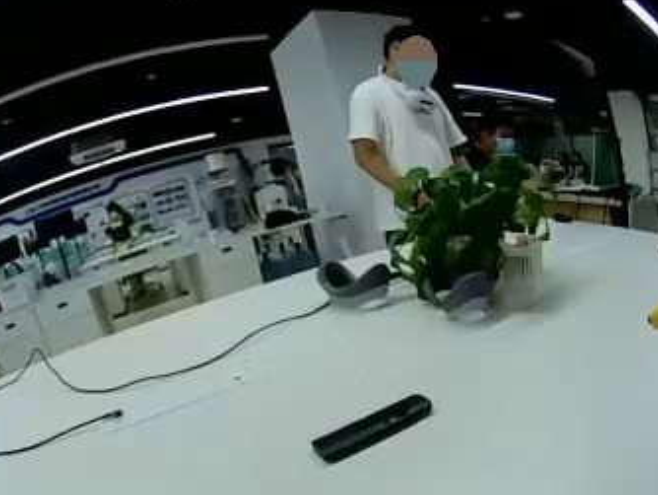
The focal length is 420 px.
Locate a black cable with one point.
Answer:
[101, 391]

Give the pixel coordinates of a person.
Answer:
(400, 125)

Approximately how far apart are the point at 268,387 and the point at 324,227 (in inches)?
109.50

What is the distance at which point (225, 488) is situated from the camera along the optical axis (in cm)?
36.7

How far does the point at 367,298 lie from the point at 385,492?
1.824 ft

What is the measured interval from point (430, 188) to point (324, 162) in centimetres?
273.4

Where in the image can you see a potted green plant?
[475,223]

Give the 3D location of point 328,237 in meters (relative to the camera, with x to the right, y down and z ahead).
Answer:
(-0.006, -0.079, 3.349)

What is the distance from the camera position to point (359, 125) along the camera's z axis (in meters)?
1.66

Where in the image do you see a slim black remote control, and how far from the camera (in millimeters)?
[371,430], 424 millimeters

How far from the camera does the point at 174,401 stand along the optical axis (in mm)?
581

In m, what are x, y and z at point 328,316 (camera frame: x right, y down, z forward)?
(-0.002, 0.141, 0.850)

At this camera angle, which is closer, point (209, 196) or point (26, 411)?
point (26, 411)

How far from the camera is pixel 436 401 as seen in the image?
47.5 centimetres

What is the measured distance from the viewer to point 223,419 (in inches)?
20.02

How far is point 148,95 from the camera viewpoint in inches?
160.20

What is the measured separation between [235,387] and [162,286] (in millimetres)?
2726

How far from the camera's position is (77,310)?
2.26 metres

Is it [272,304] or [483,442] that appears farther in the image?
[272,304]

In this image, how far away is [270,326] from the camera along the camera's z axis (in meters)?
0.84

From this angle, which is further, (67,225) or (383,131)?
(67,225)
